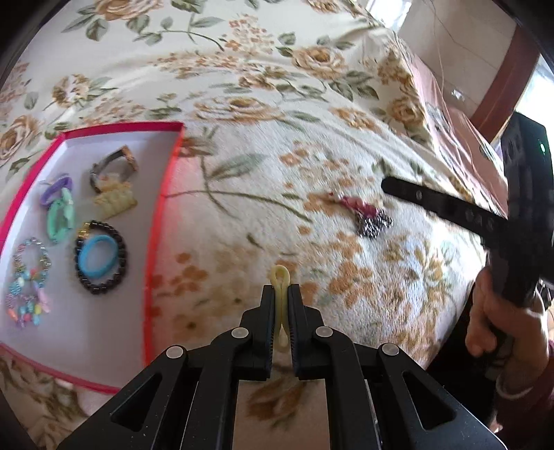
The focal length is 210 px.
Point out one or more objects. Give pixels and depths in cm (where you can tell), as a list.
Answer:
- pale yellow hair tie (280, 278)
- pink bedspread (461, 138)
- red-rimmed white tray (141, 225): 15.9 cm
- silver chain (367, 214)

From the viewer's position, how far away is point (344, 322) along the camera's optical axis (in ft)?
0.48

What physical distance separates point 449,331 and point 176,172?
1.182ft

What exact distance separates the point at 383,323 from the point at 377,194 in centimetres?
17.4

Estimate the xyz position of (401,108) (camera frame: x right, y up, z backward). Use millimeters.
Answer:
(384, 407, -506)

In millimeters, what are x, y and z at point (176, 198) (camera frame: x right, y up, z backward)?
(-101, 37, -186)

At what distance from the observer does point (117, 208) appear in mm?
152

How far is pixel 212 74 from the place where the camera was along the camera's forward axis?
14.08 inches

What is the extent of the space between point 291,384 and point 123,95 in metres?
0.52

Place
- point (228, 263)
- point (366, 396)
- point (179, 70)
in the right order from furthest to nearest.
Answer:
point (179, 70)
point (228, 263)
point (366, 396)

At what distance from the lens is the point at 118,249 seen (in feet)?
0.45

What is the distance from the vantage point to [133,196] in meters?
0.16

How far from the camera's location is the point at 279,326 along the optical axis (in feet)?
0.35

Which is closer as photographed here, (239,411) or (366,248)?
(239,411)

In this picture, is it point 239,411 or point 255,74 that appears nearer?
point 239,411

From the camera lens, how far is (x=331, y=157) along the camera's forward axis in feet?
0.93

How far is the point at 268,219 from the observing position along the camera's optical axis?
0.637 feet

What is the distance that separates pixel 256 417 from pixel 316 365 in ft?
0.28
